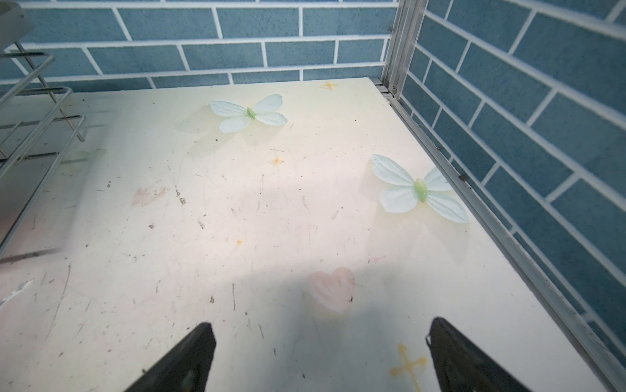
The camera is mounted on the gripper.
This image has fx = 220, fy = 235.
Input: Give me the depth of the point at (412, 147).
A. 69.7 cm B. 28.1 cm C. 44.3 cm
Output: B
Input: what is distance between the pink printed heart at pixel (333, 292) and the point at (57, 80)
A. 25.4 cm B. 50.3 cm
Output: B
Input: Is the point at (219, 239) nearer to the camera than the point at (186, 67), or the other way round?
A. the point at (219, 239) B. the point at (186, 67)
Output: A
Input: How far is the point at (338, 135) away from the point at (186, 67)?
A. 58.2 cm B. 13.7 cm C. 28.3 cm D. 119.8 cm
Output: C
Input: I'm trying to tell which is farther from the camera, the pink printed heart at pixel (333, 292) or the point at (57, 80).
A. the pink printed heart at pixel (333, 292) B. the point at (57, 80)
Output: B
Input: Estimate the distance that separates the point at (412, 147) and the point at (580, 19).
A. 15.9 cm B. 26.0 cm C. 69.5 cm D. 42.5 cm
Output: A
